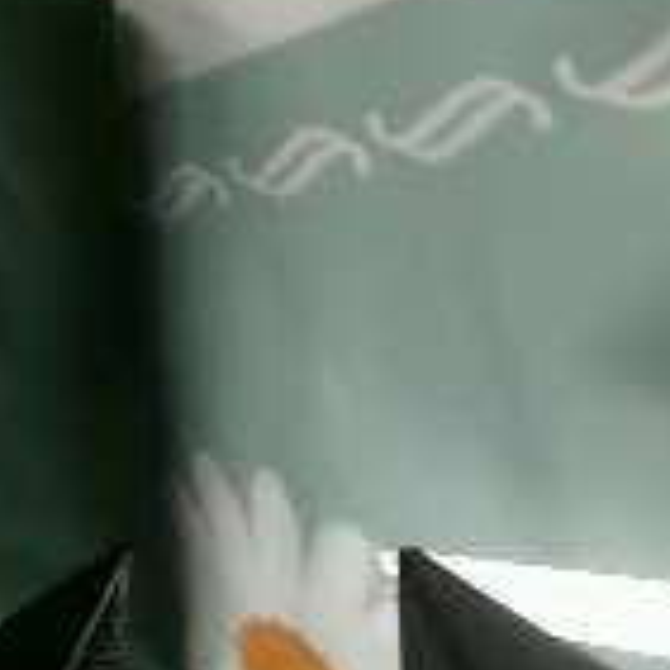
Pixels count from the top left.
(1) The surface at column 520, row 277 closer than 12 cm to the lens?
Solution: No.
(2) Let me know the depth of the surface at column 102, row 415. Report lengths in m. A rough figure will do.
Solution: 0.24 m.
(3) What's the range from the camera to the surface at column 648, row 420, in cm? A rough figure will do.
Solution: 16 cm.
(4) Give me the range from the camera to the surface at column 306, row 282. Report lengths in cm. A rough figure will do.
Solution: 21 cm.
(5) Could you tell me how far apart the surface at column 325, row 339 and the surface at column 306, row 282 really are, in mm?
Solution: 12 mm.
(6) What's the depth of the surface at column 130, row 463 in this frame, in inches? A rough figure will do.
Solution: 10 in.
